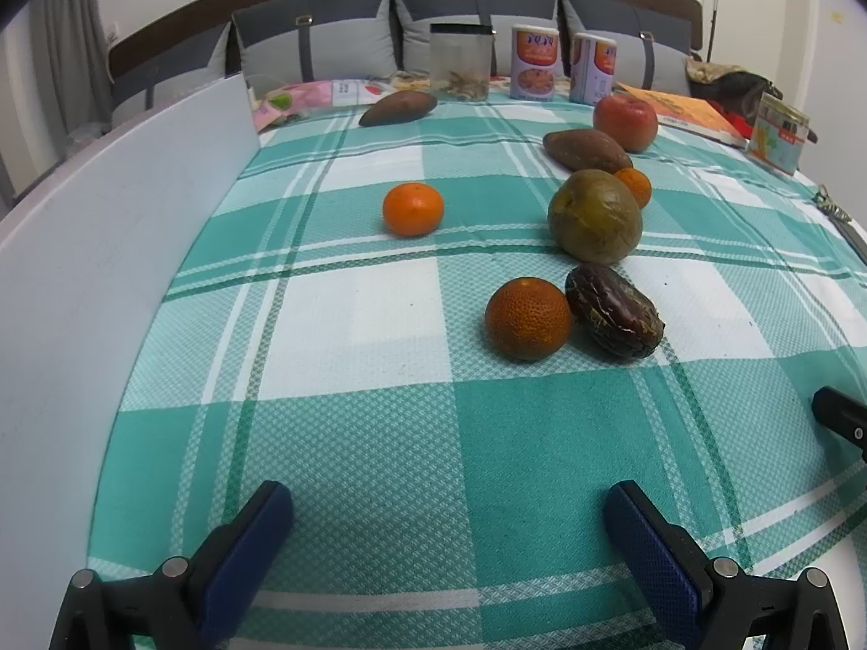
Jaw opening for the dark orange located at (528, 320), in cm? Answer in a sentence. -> For the dark orange located at (528, 320), the width is 3.1 centimetres.
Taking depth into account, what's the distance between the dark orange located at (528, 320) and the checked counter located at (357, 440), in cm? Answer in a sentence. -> The vector from the dark orange located at (528, 320) to the checked counter located at (357, 440) has a length of 7.0 centimetres.
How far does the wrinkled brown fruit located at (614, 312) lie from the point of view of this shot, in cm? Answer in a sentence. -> Along the camera's viewing axis, the wrinkled brown fruit located at (614, 312) is 12.4 centimetres out.
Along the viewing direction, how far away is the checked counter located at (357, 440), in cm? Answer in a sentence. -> From the lens, the checked counter located at (357, 440) is about 12.4 centimetres away.
